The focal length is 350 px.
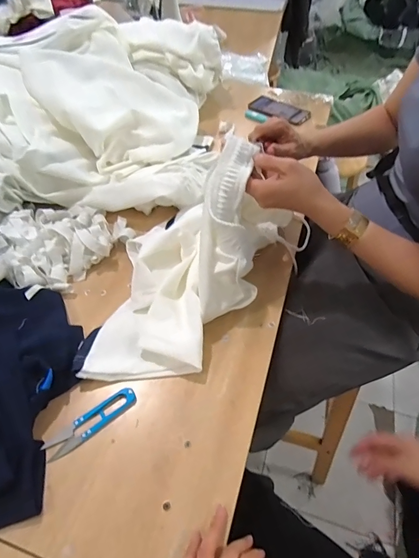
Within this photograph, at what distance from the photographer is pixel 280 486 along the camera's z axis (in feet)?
3.604

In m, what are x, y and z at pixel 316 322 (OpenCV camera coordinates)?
(0.163, 0.066, 0.533)

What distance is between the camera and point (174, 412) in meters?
0.450

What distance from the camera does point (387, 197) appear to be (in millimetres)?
558

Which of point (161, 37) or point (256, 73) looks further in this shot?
point (256, 73)

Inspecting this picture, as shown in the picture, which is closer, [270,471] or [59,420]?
[59,420]

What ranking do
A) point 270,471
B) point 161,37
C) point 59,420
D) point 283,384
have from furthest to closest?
point 270,471 > point 161,37 > point 283,384 > point 59,420

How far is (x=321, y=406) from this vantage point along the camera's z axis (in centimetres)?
99.1

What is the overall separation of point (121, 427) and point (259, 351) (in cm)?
21.1

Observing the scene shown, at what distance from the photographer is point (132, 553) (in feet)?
1.173

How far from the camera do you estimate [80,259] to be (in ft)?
1.918

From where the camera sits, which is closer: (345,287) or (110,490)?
(110,490)

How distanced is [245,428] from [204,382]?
0.079 metres

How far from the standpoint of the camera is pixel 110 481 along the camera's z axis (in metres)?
0.398

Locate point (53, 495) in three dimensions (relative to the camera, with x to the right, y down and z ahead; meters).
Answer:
(-0.173, 0.241, 0.388)

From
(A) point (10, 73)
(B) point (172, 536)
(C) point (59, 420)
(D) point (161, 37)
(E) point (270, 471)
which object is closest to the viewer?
(B) point (172, 536)

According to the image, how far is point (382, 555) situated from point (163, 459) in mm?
968

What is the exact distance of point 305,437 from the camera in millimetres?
942

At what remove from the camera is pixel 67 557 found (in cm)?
35.7

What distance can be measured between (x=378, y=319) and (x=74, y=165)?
23.73 inches

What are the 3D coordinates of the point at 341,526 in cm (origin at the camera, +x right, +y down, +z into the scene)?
(39.0, 73.0, 103.3)

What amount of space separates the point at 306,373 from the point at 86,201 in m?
0.507

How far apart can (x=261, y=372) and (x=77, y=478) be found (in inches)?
10.09
